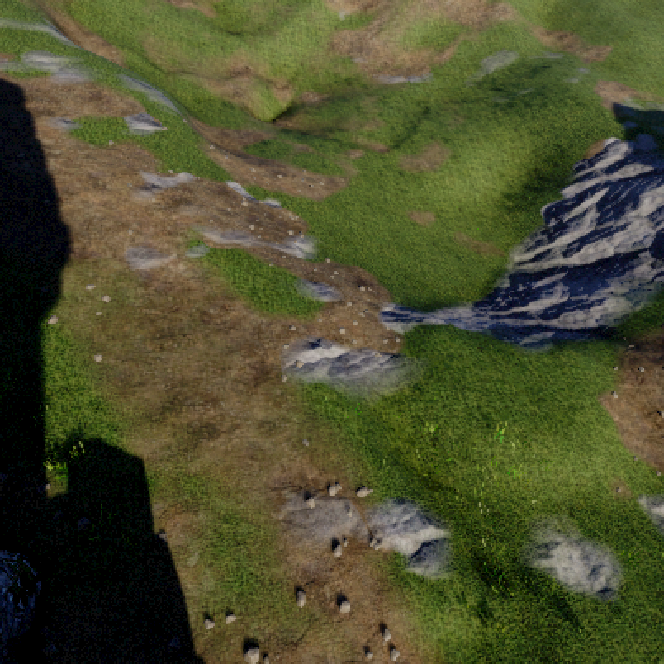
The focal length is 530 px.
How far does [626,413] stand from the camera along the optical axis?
66.0 ft

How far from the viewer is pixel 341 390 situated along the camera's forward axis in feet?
62.4

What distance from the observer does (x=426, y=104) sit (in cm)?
4069

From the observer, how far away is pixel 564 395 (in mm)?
19958

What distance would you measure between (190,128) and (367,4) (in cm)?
2779

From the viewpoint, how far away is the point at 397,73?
143 feet

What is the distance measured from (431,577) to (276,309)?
35.6ft

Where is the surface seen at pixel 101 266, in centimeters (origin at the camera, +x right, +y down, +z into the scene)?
(-857, -256, 2043)

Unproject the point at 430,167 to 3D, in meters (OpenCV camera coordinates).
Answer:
(6.84, -11.48, 35.17)

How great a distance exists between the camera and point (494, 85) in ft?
137

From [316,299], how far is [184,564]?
36.6 feet

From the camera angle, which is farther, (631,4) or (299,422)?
(631,4)

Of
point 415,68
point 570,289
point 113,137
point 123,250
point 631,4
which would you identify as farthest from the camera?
point 631,4

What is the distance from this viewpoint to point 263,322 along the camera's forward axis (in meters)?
20.4

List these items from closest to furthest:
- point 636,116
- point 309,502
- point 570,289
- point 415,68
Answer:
point 309,502 → point 570,289 → point 636,116 → point 415,68

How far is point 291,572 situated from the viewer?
47.3 ft

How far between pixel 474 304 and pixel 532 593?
48.7ft

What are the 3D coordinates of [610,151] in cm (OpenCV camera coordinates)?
(1942, -1263, 3419)

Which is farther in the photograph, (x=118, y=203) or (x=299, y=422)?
(x=118, y=203)

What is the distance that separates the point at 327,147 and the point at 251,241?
1478 cm

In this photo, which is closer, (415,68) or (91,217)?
(91,217)

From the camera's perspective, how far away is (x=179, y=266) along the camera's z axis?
70.4 ft

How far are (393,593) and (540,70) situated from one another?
42.5m
